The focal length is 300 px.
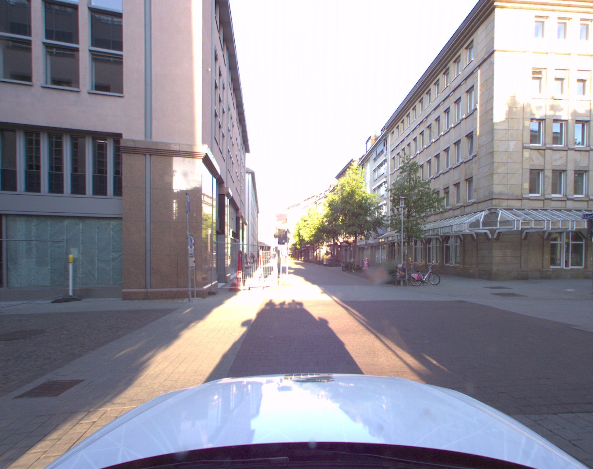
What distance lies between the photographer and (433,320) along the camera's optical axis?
710 cm

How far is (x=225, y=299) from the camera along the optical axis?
10.3 meters

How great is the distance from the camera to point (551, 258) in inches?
760

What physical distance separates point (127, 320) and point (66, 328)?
1.19m

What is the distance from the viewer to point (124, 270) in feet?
34.3

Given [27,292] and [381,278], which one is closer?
[27,292]

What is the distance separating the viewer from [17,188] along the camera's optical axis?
10247 mm

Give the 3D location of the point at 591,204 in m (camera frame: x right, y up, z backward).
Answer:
(18.20, 1.79, -18.20)

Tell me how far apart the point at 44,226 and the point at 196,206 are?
16.3 ft

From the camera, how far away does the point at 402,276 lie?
16.7m

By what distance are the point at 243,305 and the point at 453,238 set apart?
18.7 meters

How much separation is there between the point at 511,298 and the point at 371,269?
23302 mm

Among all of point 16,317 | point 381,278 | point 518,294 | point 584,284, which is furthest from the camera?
point 381,278

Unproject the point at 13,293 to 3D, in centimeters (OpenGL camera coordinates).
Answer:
(-932, -195, -1007)

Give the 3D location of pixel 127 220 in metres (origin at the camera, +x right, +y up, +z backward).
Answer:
(-5.80, 0.44, -10.59)

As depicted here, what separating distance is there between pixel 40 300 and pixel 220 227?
947 centimetres

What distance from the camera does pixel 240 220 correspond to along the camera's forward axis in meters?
28.2

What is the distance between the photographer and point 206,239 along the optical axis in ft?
38.8

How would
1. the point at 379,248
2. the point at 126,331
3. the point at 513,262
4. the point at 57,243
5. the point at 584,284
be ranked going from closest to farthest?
the point at 126,331, the point at 57,243, the point at 584,284, the point at 513,262, the point at 379,248

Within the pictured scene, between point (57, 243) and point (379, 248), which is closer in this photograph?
point (57, 243)

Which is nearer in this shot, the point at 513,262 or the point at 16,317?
the point at 16,317

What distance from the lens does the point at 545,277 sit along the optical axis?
17.7 metres

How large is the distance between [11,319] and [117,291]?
337cm
